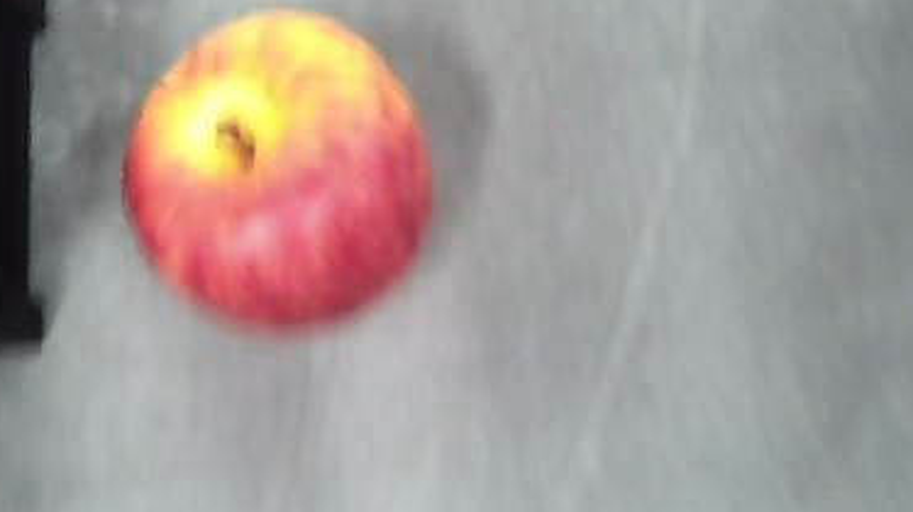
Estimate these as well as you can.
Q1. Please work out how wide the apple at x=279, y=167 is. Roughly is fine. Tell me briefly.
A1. 7 cm or so.

